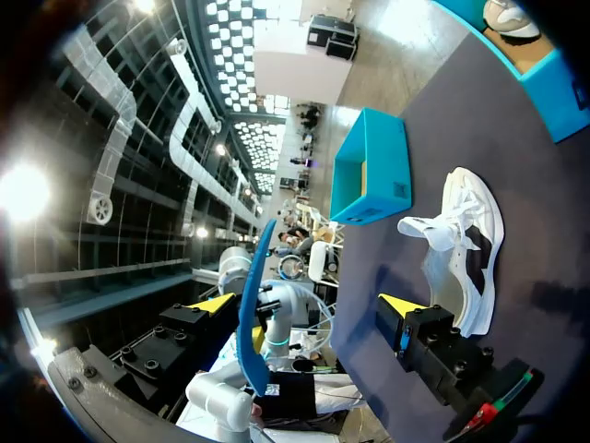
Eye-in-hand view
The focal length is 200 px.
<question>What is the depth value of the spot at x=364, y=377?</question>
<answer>50.5 cm.</answer>
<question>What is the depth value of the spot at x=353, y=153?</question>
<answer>76.4 cm.</answer>
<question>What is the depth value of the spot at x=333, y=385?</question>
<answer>103.3 cm.</answer>
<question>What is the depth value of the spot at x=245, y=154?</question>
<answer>741.8 cm.</answer>
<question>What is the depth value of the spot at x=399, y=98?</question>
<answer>175.9 cm.</answer>
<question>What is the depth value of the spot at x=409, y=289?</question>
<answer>42.0 cm.</answer>
